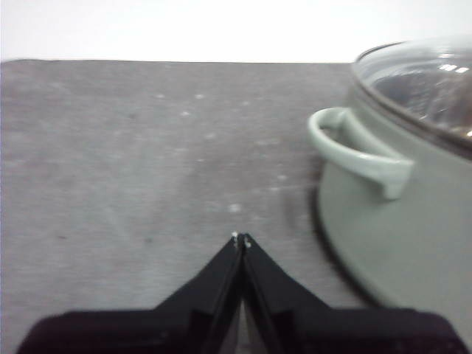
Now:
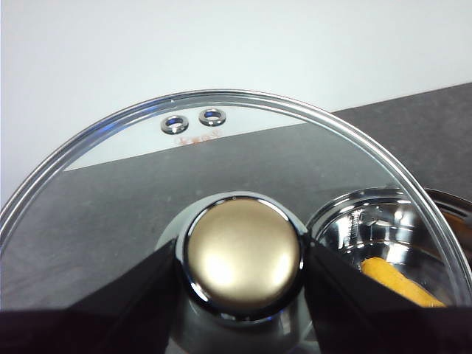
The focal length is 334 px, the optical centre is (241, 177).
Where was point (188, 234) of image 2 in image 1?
moved
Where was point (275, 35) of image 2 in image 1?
out of view
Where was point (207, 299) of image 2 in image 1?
moved
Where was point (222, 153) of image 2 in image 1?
[232, 70]
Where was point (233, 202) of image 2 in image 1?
moved
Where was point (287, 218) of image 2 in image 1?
moved
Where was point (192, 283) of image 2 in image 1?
moved
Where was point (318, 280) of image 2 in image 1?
on the gripper
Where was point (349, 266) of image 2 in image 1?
on the gripper
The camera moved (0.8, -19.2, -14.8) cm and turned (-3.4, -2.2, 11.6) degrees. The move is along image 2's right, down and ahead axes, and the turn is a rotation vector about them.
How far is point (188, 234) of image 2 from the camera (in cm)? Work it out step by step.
Same point in image 1: it moved, so can't triangulate
Depth by eye ≈ 10.7 cm
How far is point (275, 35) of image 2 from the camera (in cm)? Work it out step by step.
Same point in image 1: out of view, so can't triangulate
Depth by eye ≈ 73.0 cm
